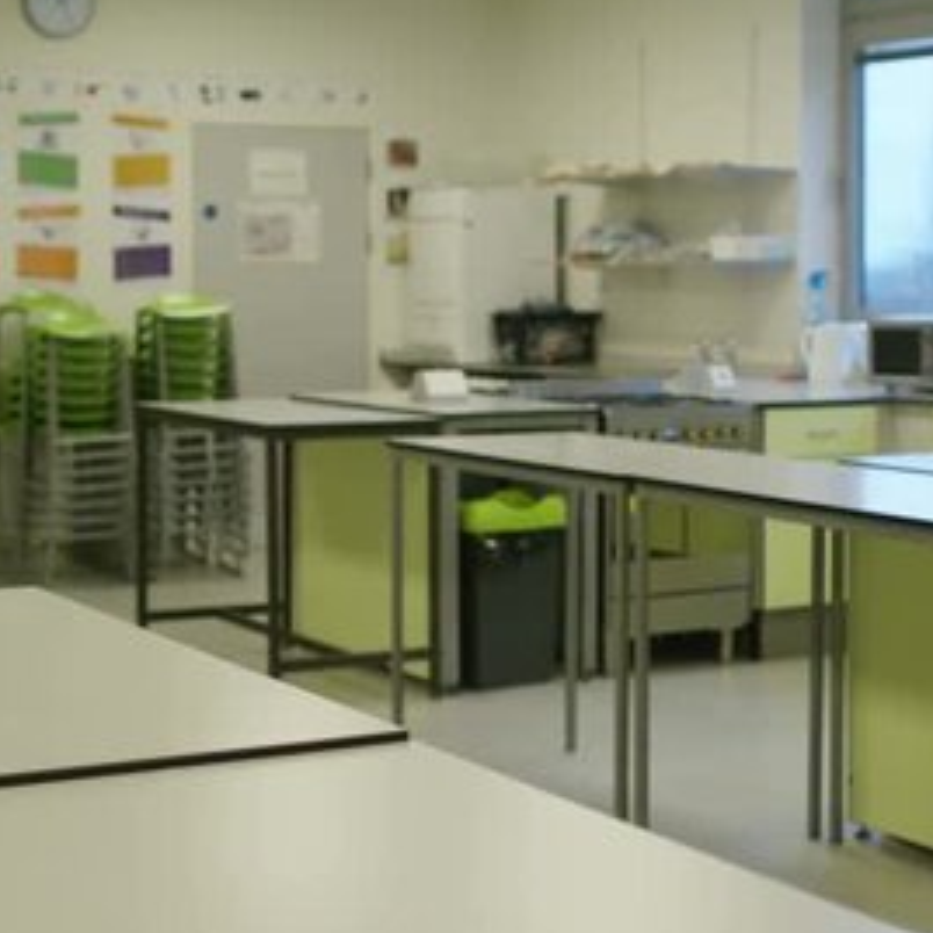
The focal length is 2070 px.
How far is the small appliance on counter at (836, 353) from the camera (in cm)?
784.4
